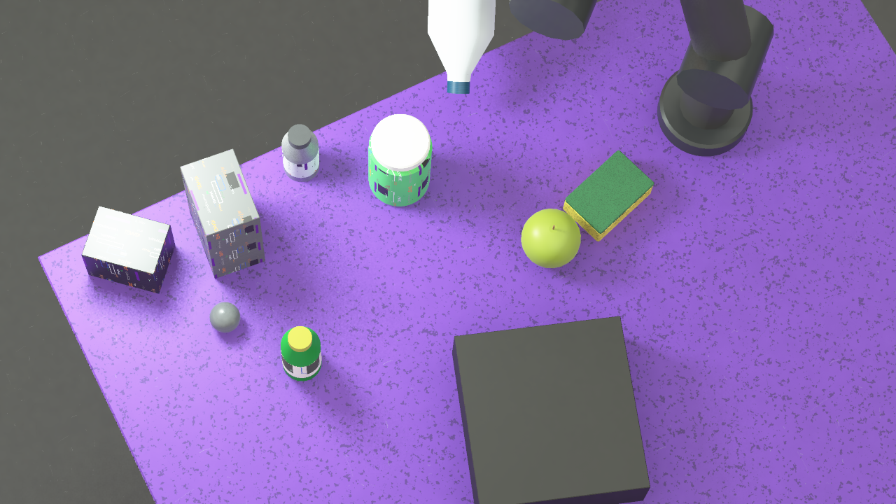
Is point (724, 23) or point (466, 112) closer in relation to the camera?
point (724, 23)

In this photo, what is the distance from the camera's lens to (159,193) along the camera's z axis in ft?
12.04

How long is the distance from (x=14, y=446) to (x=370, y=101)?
0.86 meters

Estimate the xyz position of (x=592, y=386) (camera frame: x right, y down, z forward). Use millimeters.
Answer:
(182, 170, 2647)

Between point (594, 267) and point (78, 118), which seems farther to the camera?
point (78, 118)

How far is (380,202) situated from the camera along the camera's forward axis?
110.22 inches

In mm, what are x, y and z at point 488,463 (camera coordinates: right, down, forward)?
(50, 262, 2608)

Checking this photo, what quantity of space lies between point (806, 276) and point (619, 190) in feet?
0.90

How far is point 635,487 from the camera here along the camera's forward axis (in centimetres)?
260.4

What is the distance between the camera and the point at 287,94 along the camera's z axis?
374.3 centimetres

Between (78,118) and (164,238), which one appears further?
(78,118)

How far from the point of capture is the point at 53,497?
136.96 inches

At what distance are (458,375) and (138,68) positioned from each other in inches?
51.73

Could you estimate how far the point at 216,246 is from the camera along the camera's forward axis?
2.65m

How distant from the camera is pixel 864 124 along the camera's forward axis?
2866mm

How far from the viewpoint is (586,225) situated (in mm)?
2776

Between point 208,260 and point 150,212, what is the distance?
0.12 meters
